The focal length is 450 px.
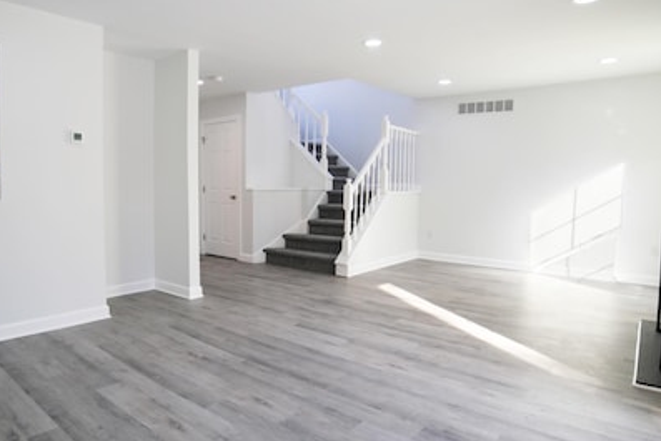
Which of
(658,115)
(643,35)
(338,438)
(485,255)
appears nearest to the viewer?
(338,438)

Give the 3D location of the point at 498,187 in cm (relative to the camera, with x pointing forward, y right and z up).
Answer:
(703, 241, 50)

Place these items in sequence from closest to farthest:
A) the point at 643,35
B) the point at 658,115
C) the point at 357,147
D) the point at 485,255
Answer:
the point at 643,35 → the point at 658,115 → the point at 485,255 → the point at 357,147

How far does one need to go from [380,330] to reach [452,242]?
3.85 metres

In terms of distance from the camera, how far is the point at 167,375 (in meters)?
2.83

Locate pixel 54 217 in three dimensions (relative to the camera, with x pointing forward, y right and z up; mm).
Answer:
(3530, -2323, 27)

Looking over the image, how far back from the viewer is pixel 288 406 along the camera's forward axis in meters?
2.53

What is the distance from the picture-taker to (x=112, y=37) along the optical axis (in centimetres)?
395

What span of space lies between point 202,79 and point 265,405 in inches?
176

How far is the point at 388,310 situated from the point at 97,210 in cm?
289

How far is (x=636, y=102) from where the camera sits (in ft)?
20.0

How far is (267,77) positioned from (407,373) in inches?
162

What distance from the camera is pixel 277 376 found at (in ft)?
9.52

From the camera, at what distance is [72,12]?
3375mm

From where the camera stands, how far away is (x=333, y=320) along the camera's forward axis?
163 inches

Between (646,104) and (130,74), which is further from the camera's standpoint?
(646,104)

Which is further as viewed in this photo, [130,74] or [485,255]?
[485,255]

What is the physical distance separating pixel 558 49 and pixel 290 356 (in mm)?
3959

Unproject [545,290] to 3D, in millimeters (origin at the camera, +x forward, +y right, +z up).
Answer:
(5686, 2461, -812)

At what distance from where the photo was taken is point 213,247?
7422 millimetres

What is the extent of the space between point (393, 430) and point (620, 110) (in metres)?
5.60

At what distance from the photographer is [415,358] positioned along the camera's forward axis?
3335 millimetres

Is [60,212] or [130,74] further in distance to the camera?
[130,74]
